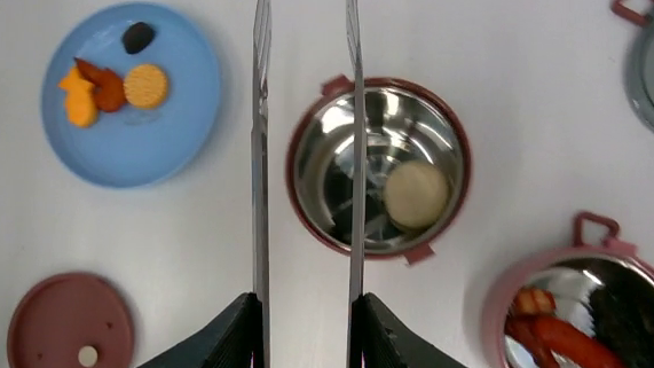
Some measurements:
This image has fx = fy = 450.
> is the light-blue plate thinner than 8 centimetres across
no
